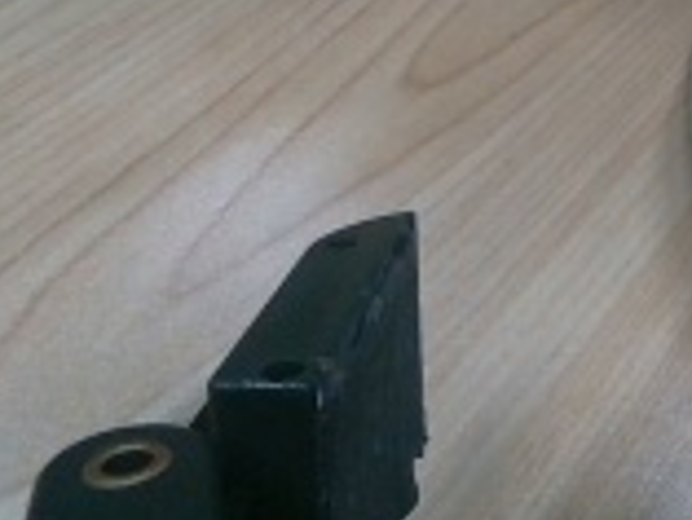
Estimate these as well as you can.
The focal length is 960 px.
> How far is point <156, 46> from where the picture was taken, in centimeters? Format: JSON
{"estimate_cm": 15.5}
> Depth estimate for point <301, 315>, please. In centimeters, please. Format: JSON
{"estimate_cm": 7.8}
> For point <592, 486> and point <632, 59>, which is farther from the camera? Format: JSON
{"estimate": "point <632, 59>"}
> Say how much deeper point <398, 41> sits than point <50, 341>. In centimeters, please. Format: JSON
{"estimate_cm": 3.1}
> Tell me the distance from the viewpoint to point <487, 240>. In centimeters, please. Format: JSON
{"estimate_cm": 14.0}
> how far between point <156, 46> and point <487, 240>
In centimeters, please. Format: JSON
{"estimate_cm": 5.9}
> Quick check: how far is point <632, 59> from point <592, 486>, in centimeters? Format: JSON
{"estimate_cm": 7.8}
